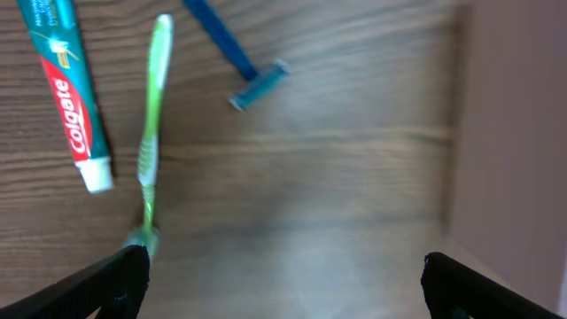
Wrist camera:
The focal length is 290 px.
Operator: How far forward along the tool axis does the green toothbrush seen at x=151, y=133 sit relative to the gripper's fingertips?
Robot: Around 0.120 m
Operator: find the forward offset of the blue razor seen at x=240, y=62 from the fingertips along the approach axis
Robot: Around 0.139 m
Operator: Give the depth of the Colgate toothpaste tube seen at x=72, y=98 relative to the camera.
Robot: Around 0.184 m
Operator: left shift needed to align gripper with the Colgate toothpaste tube seen at x=72, y=98? (Y/N)
Robot: Y
Operator: Need to know: does aligning with the blue razor seen at x=240, y=62 require a leftward move of the jaws? (Y/N)
Robot: Y
Operator: Where does the green toothbrush seen at x=151, y=133 sit, left or right, with respect to the gripper?
Robot: Left
